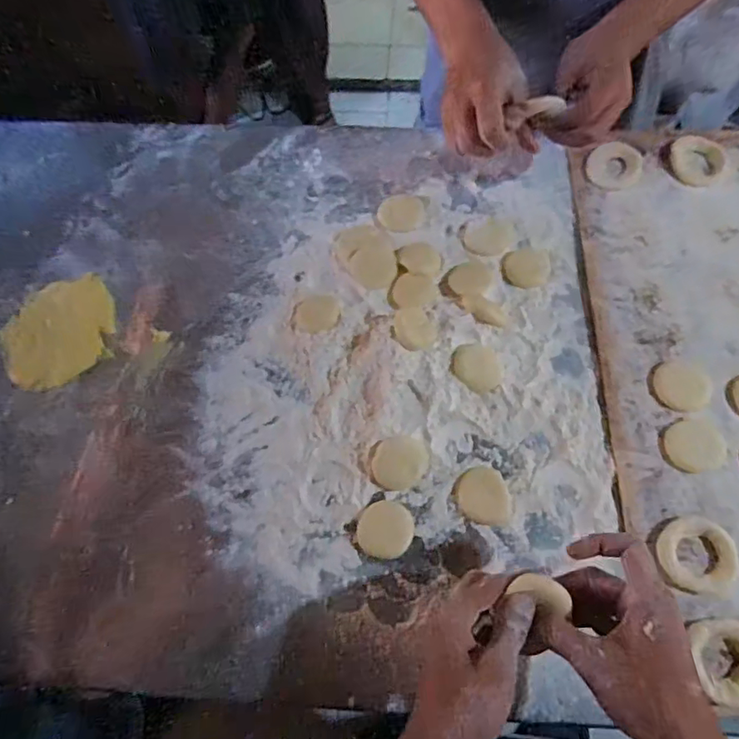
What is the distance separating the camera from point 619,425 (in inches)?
20.23

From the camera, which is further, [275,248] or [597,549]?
[275,248]

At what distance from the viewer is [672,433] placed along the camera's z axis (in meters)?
0.506

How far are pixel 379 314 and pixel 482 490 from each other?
0.658 feet

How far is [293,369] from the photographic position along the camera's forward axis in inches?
22.04

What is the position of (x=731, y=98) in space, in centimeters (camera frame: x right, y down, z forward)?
(111.1, -83.0, 167.0)

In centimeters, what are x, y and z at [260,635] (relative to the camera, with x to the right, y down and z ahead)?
(-9.1, 22.4, 45.5)

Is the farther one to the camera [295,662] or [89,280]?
[89,280]

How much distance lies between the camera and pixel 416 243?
1.994ft

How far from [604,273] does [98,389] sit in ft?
1.801

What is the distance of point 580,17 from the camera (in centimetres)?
63.4

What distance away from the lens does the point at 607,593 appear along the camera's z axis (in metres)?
0.382

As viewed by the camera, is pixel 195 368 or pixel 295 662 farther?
pixel 195 368

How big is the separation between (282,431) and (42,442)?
23.7 cm

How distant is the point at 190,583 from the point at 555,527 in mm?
328

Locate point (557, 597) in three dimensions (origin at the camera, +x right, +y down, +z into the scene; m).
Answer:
(0.130, 0.157, 0.371)

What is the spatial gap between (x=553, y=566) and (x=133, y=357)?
1.522ft

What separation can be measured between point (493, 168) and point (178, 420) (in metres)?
0.466

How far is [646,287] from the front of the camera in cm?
57.6

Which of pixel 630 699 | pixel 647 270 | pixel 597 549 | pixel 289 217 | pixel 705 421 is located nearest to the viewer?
pixel 630 699

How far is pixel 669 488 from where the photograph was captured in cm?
48.8

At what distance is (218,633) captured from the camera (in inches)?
17.91

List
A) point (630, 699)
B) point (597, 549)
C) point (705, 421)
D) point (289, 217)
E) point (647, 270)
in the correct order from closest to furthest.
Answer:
point (630, 699)
point (597, 549)
point (705, 421)
point (647, 270)
point (289, 217)
